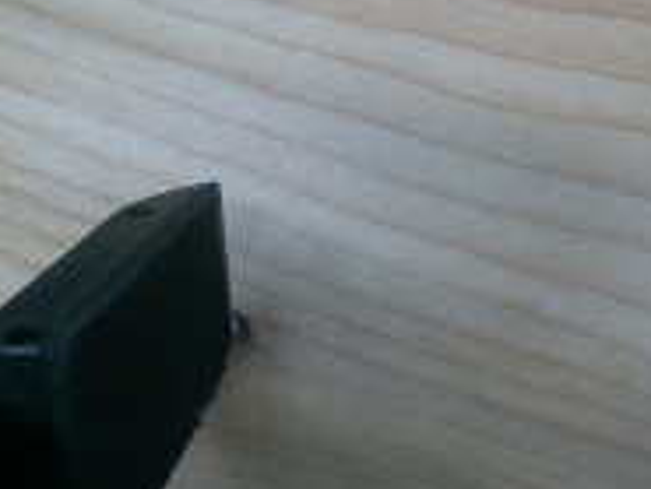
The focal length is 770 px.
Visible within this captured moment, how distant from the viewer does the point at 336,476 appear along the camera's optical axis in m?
0.099

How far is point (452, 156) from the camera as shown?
0.372 ft

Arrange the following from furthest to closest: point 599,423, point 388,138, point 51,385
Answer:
point 388,138, point 599,423, point 51,385

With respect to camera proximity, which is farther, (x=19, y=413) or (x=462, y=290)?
(x=462, y=290)

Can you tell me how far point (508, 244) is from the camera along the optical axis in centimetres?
10.6

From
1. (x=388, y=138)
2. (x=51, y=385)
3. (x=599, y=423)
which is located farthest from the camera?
(x=388, y=138)

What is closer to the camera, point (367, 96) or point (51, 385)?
point (51, 385)

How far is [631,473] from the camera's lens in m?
0.092

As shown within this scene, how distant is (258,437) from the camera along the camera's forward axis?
0.335 feet

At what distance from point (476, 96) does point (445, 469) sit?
5.6 cm

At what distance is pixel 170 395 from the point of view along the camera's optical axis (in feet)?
0.267

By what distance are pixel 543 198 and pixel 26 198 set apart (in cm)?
7.7

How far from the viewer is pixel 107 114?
4.97 inches

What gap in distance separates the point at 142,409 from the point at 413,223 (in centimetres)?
4.8

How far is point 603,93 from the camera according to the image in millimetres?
113

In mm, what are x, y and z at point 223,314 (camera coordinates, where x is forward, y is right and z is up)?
(100, -12, -9)

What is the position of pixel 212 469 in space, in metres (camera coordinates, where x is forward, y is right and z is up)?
(0.102, -0.013, -0.028)

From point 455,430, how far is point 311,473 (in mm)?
19

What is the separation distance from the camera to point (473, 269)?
0.347 ft

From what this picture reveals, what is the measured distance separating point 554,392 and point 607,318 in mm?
13

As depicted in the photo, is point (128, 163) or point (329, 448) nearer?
point (329, 448)

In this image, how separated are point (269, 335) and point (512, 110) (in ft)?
0.162

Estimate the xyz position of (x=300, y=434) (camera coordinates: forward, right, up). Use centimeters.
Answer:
(10.1, -0.3, -2.4)
